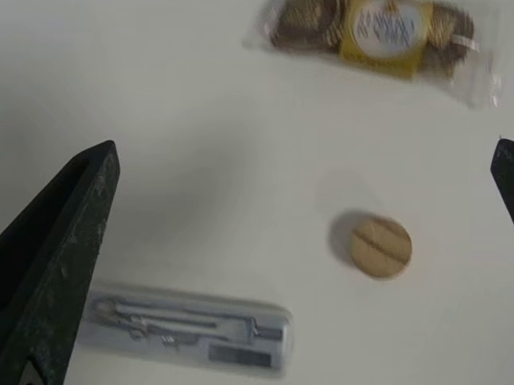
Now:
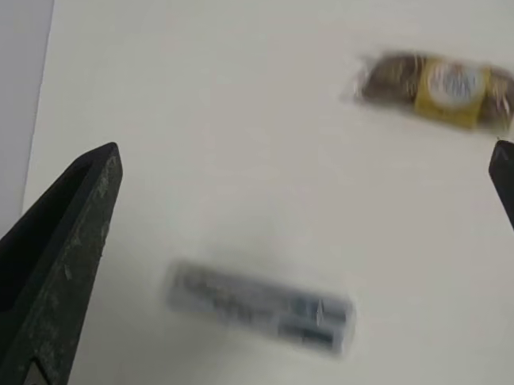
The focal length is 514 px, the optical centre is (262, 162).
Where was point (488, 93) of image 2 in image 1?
[430, 40]
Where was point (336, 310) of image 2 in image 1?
[272, 326]
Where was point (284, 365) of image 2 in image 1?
out of view
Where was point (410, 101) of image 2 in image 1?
[333, 51]
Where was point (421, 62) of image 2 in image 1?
[344, 0]
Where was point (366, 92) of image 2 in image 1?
[276, 40]
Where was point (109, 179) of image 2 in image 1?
on the gripper
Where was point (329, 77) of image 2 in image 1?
[227, 15]
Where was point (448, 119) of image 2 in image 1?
[381, 69]
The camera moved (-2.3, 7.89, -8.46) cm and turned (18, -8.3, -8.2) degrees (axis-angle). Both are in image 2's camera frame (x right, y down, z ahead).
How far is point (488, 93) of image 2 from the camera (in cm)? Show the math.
Match in image 1: (430, 40)
Lens distortion: small
With the camera's turn undone = (430, 40) rotated by (-18, 8.3, 8.2) degrees = (519, 233)
Parallax in y = 233 − 93 = 140 px
Pixels from centre = 233 − 162 = 71 px
Depth = (focal length × move down − pixels from centre × move ahead) ÷ parallax = (514 × 7.89 − 71 × (-8.46)) ÷ 140 = (4055.46 − (-600.66)) ÷ 140 = 4656.12 ÷ 140 = 33.3 cm
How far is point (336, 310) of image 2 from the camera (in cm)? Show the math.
Match in image 1: (272, 326)
Lens distortion: small
With the camera's turn undone = (272, 326) rotated by (-18, 8.3, 8.2) degrees = (315, 540)
Parallax in y = 540 − 310 = 230 px
Pixels from centre = 540 − 162 = 378 px
Depth = (focal length × move down − pixels from centre × move ahead) ÷ parallax = (514 × 7.89 − 378 × (-8.46)) ÷ 230 = (4055.46 − (-3197.88)) ÷ 230 = 7253.34 ÷ 230 = 31.5 cm
